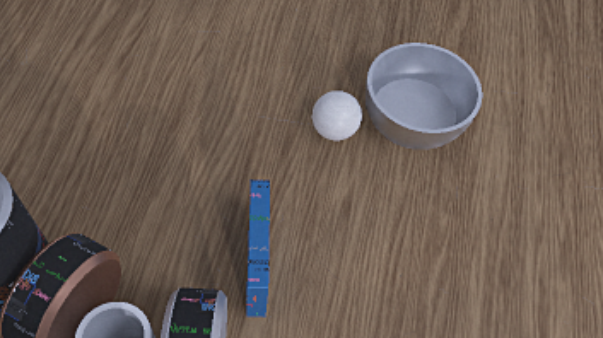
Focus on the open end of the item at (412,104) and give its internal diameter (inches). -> 3.6 inches
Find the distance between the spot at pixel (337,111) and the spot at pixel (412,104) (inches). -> 3.7 inches
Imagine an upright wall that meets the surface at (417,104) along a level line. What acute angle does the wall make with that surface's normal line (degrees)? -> 0 deg
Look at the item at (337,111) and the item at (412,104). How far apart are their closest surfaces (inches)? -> 0.3 inches
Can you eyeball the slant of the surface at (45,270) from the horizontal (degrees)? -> 3 deg
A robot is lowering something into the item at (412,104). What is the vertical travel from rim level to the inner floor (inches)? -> 1.4 inches
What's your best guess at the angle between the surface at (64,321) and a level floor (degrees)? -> 90 deg
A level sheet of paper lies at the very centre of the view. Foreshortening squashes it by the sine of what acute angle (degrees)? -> 58 deg
